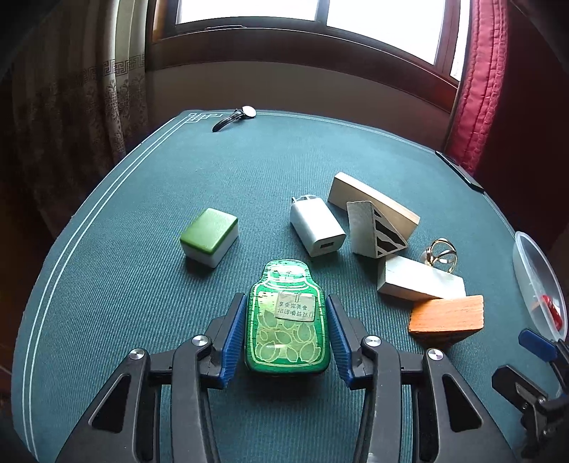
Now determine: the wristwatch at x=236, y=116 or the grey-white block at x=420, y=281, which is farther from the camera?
the wristwatch

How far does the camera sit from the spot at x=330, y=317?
10.1 centimeters

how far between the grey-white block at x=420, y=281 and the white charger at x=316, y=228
9.2 centimeters

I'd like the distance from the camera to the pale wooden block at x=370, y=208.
14.1 centimeters

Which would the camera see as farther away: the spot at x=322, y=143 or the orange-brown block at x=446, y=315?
the spot at x=322, y=143

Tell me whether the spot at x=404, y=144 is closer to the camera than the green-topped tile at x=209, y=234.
no

